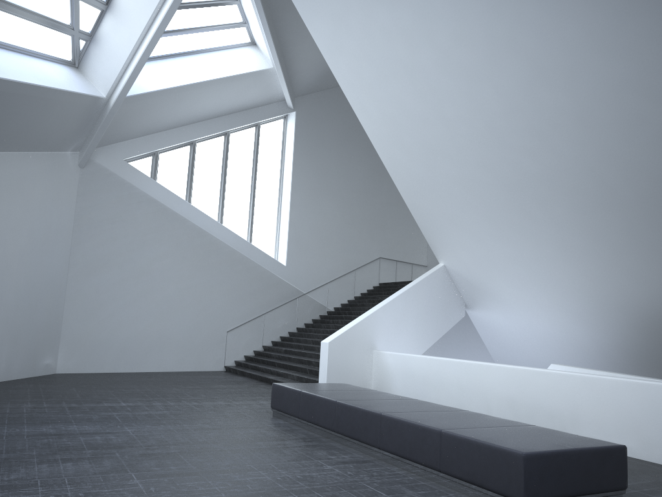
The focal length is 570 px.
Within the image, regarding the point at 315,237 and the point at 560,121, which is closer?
the point at 560,121

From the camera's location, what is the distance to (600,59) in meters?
7.88

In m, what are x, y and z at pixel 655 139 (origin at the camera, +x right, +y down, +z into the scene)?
(4.65, -1.56, 8.22)

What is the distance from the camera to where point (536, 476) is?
5217 mm

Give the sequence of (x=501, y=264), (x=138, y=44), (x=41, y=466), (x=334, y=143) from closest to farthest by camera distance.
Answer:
(x=41, y=466)
(x=138, y=44)
(x=501, y=264)
(x=334, y=143)

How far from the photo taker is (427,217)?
1602 cm

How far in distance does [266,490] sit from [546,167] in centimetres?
774

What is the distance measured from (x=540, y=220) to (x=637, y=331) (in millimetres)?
3318

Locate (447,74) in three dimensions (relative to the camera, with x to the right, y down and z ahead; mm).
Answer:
(2145, -3220, 10597)

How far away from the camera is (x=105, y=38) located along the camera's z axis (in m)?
13.6

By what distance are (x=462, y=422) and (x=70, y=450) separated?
463 cm

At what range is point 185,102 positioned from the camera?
17060 millimetres

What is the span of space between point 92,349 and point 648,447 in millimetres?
13457

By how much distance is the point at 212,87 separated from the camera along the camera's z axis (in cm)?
1724

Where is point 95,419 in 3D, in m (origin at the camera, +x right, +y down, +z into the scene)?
(-3.62, 2.62, 8.80)

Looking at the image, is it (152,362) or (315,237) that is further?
(315,237)

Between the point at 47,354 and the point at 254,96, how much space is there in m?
10.3

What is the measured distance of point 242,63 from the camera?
17.9 m

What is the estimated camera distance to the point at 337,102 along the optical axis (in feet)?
76.2

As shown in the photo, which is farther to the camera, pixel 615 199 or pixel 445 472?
pixel 615 199

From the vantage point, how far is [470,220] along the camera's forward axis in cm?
1426

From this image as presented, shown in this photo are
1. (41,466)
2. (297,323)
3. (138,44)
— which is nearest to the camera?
(41,466)

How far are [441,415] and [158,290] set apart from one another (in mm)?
11975
